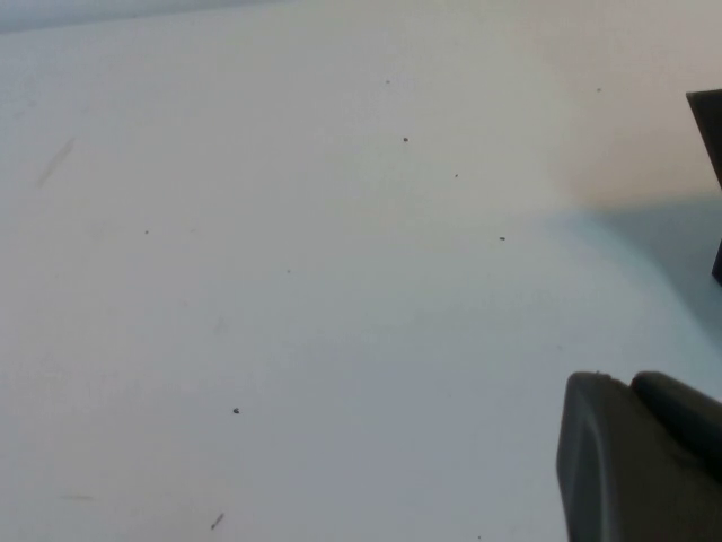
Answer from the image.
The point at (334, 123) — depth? 0.493 m.
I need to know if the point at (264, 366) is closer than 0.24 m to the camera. Nope.
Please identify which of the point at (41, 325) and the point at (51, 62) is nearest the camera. That's the point at (41, 325).
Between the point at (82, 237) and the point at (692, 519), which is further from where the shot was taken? It's the point at (82, 237).
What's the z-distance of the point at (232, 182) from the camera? Maybe 0.457 m.
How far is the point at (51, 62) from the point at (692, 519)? roughly 0.696 m
